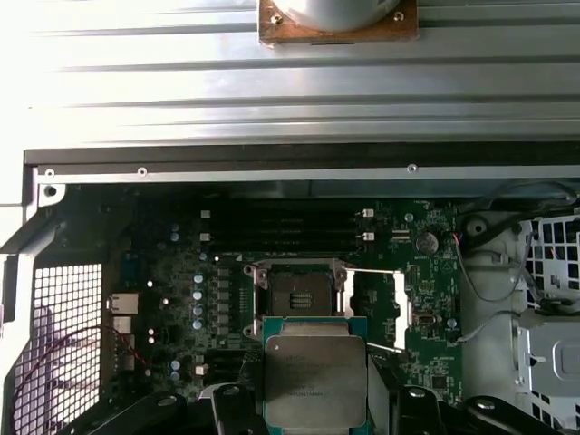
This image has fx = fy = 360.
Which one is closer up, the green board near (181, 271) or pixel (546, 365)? pixel (546, 365)
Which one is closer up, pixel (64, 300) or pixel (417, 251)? pixel (64, 300)
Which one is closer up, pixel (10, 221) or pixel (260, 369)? pixel (260, 369)
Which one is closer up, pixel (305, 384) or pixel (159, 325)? pixel (305, 384)
